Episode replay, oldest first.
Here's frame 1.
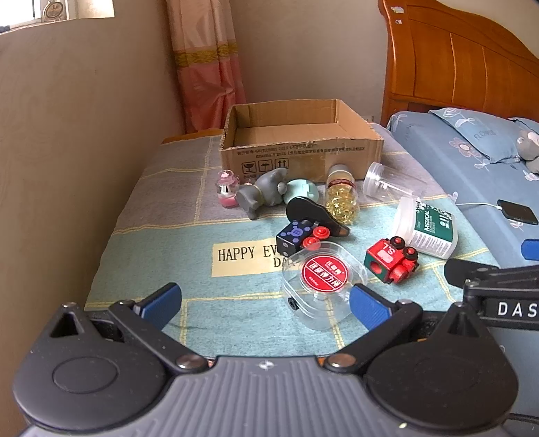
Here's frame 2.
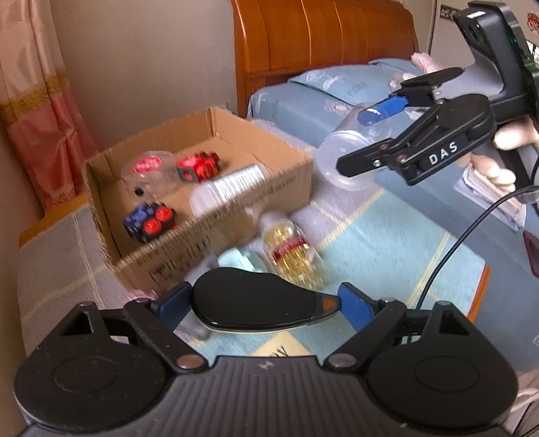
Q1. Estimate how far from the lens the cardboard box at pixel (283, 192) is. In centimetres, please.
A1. 28.8

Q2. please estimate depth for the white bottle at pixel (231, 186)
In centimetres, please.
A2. 25.6

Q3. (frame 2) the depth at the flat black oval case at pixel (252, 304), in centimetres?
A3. 12.9

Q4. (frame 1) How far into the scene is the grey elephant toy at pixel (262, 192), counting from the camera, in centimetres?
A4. 33.9

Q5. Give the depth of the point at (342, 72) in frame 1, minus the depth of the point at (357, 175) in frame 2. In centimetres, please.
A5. 87.0

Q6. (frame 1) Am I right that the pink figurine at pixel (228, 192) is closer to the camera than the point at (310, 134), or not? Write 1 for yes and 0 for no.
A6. 1

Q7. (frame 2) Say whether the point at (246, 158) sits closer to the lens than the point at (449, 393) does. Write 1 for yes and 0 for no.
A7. 0

